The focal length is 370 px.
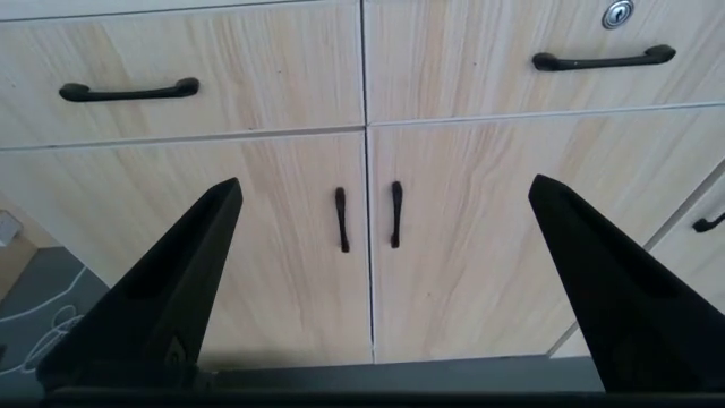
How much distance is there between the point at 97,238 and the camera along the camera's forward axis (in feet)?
1.550

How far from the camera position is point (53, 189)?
395mm

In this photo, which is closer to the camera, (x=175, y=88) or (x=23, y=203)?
(x=175, y=88)

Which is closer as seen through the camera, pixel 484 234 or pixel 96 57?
pixel 96 57

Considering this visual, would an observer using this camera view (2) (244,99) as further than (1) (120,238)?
No

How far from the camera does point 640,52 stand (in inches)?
12.29

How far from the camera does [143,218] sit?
439 mm

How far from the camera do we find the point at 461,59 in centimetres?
30.2

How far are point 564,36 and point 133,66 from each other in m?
0.341

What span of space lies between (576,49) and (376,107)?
0.559 ft

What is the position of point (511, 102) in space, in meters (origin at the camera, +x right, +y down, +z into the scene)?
(0.135, -0.093, 0.340)

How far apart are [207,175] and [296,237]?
143 mm

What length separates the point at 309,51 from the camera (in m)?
0.286

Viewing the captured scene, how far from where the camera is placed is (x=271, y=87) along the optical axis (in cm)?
30.9

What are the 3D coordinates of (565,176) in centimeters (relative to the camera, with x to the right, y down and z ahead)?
(23.2, -3.2, 42.6)

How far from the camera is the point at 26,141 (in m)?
0.342

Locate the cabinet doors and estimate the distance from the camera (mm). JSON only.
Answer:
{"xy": [283, 249], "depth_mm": 505}

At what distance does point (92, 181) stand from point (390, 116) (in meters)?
0.317
